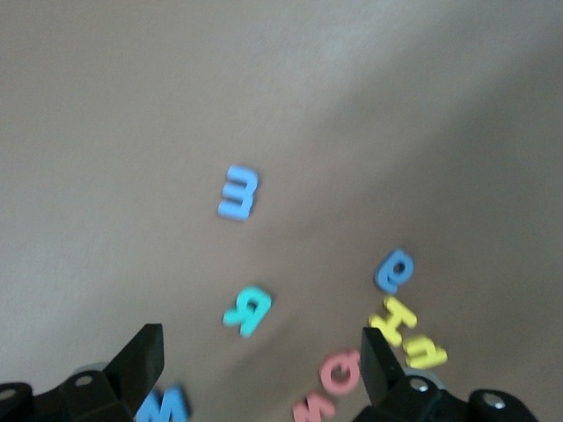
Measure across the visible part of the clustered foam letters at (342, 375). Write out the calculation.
True span ≈ 3.5 cm
Opposite edges: (336, 354), (347, 393)
Span in pixels = √((347 - 336)² + (393 - 354)²) = 41 px
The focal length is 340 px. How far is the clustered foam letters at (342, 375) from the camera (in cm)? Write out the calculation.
Distance = focal length · true span / span in pixels = 340 · 3.5 / 41 = 29.0 cm
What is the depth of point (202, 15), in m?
0.255
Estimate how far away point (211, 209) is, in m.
0.266
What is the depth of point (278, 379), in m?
0.282
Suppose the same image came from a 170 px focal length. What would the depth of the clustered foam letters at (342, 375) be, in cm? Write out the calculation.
Distance = focal length · true span / span in pixels = 170 · 3.5 / 41 = 14.5 cm
